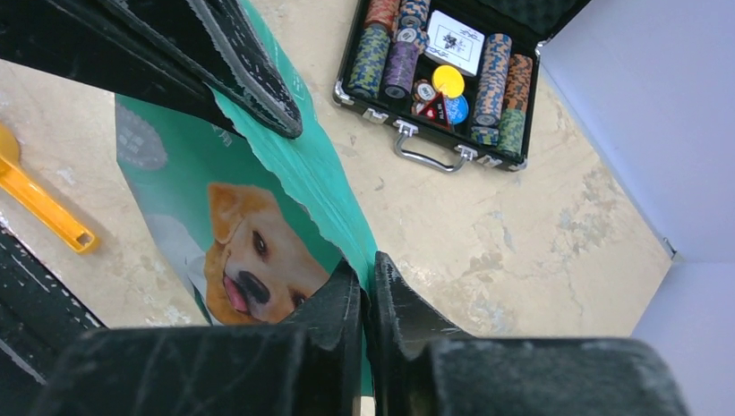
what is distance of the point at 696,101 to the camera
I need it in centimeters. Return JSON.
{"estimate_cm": 55.1}
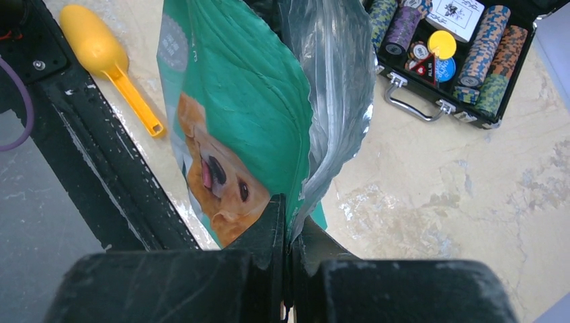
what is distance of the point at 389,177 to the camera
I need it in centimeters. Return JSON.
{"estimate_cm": 49.7}
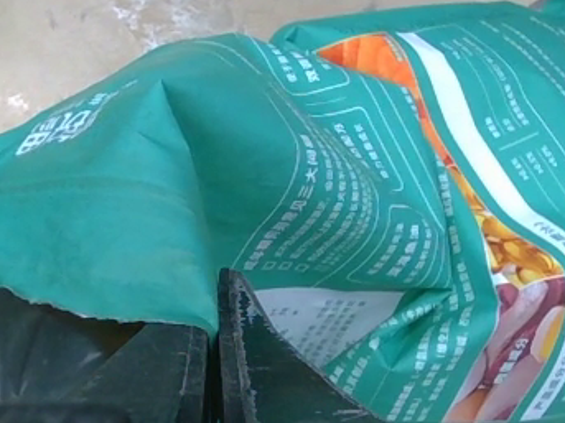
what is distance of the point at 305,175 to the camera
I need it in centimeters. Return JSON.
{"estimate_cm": 16.1}
